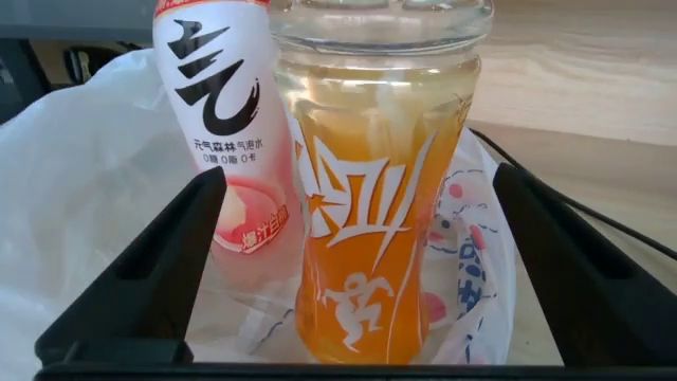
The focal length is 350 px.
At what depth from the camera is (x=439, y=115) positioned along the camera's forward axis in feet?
0.312

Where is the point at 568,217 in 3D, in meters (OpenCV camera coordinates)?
(0.062, 0.006, 0.091)

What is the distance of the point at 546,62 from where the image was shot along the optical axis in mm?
417

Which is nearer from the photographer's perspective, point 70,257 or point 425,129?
point 425,129

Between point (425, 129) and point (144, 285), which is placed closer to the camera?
point (144, 285)

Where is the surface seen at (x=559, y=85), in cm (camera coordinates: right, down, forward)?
(27.6, -13.3, 42.4)

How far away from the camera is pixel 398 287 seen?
13.9 centimetres

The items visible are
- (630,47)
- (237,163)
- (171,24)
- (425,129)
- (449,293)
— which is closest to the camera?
(425,129)

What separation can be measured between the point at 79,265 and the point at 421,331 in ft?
0.578

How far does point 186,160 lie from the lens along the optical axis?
9.90 inches

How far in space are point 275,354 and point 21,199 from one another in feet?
0.462

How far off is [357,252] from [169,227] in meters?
0.063

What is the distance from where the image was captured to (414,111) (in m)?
0.091

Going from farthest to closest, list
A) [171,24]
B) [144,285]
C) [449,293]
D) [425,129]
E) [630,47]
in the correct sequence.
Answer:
[630,47] > [449,293] > [171,24] > [425,129] > [144,285]

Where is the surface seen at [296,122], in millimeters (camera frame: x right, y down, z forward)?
(-11, -21, 104)

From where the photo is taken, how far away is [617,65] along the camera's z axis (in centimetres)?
39.3

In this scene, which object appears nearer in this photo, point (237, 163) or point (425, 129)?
point (425, 129)

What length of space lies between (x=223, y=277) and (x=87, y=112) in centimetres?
12.3

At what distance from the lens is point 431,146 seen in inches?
3.99

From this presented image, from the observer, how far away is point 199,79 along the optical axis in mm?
149

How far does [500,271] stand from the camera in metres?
0.179

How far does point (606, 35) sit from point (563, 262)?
1.419 feet

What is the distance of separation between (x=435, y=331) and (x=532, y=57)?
1.249 ft
